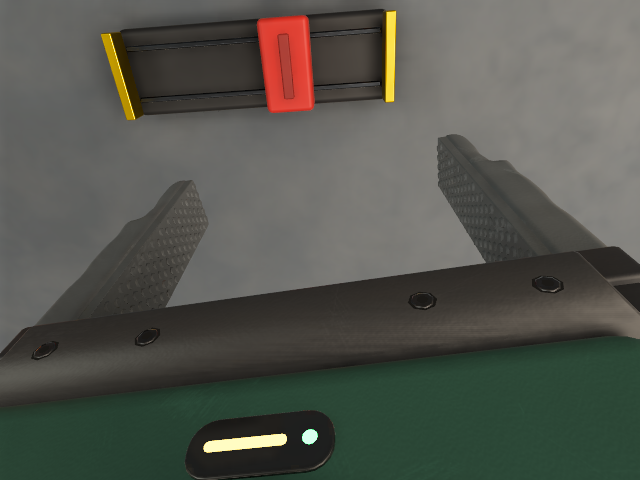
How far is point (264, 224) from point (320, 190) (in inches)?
2.05

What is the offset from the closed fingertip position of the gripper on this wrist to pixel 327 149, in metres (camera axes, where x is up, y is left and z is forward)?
(0.037, -0.007, 0.095)

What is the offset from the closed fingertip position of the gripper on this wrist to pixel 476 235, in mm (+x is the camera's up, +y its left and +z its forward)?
(-25, -55, -48)

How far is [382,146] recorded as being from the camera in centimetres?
27.7

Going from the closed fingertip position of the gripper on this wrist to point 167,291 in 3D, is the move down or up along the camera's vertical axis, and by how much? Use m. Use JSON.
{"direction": "down", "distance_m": 0.045}

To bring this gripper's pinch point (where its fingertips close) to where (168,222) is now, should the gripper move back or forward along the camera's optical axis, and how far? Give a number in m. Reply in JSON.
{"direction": "back", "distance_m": 0.031}

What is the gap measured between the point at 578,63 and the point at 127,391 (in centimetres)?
29.9

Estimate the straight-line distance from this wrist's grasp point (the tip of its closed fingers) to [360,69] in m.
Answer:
0.100

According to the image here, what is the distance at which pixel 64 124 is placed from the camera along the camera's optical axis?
0.893ft

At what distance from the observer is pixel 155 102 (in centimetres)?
25.3

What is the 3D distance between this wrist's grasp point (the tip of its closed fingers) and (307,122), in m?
0.101

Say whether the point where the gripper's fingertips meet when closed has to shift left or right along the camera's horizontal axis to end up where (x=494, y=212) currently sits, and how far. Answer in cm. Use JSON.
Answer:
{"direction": "right", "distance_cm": 5.2}

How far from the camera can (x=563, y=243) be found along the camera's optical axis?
0.092 metres

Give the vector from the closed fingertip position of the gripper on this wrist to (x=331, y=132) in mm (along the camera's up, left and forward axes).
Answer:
(47, -10, 89)

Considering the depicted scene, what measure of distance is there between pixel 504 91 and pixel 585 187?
9.9 centimetres

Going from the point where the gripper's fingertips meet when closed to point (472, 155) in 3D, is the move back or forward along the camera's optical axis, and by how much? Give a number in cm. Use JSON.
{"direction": "back", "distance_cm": 3.7}

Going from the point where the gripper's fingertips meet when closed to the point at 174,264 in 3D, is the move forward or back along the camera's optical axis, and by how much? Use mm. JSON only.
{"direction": "back", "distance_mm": 31}

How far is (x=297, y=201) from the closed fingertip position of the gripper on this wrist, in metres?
0.116

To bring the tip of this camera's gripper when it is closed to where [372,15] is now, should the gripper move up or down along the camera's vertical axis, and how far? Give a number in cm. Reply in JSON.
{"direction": "up", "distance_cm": 10.2}

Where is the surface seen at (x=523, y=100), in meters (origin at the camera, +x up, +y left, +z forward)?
(0.091, -0.133, 0.261)
